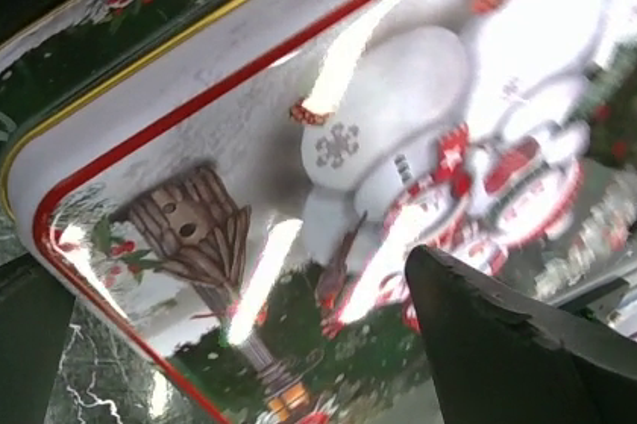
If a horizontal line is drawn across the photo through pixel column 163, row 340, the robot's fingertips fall above it.
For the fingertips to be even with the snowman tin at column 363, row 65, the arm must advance 1.2 cm.
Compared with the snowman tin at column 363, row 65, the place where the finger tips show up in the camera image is lower.
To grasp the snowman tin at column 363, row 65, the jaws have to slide right.
